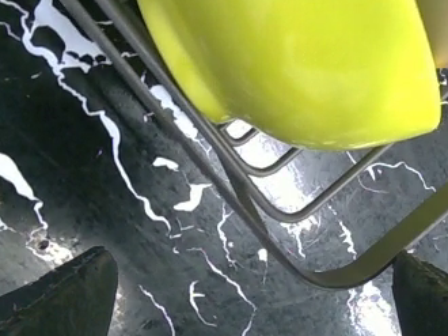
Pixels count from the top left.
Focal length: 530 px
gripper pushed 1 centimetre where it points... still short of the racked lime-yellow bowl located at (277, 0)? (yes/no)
Yes.
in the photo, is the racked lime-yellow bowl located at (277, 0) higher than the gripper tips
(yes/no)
Yes.
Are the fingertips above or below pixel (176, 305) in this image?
Above.
